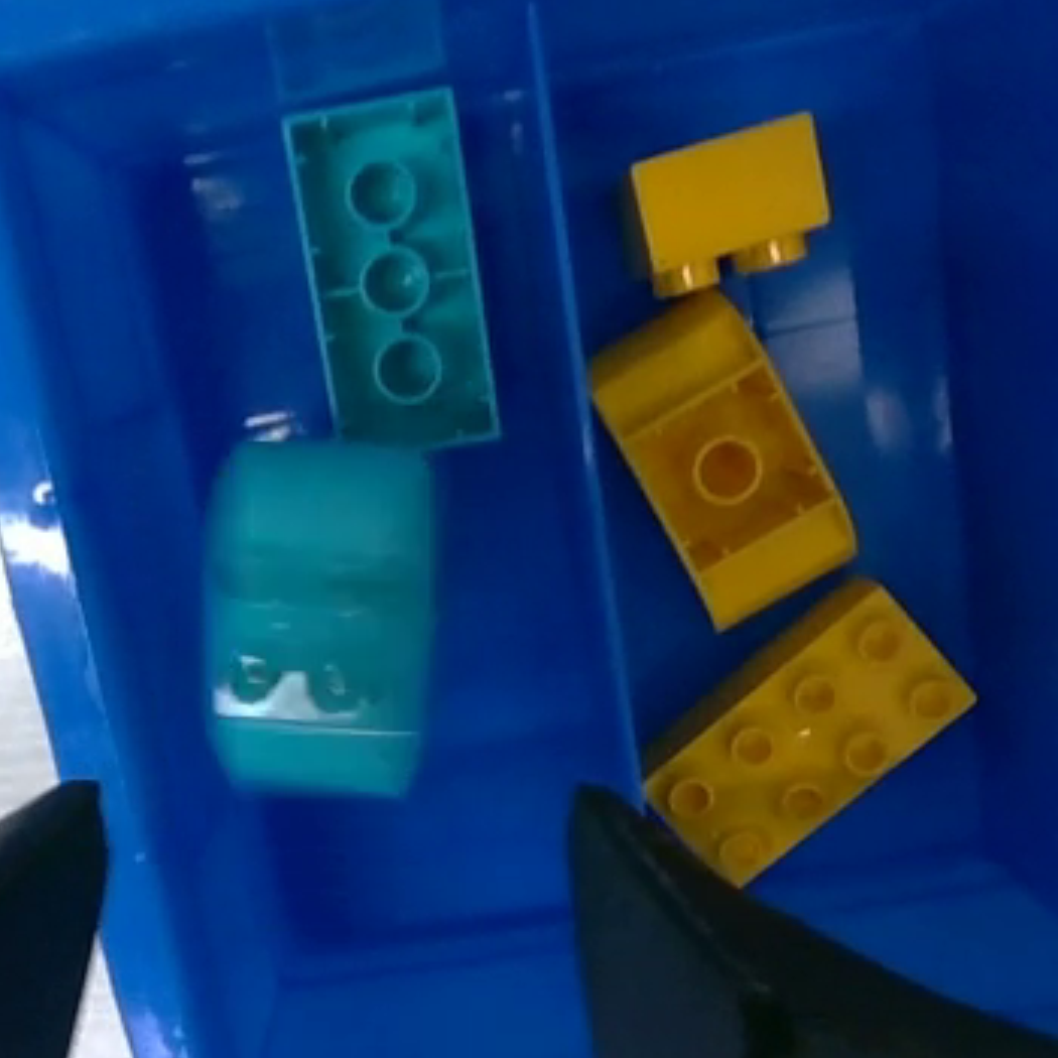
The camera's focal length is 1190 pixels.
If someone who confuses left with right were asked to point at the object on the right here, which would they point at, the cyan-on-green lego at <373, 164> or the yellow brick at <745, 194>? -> the cyan-on-green lego
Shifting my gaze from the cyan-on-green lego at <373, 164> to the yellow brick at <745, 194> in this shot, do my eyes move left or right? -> right
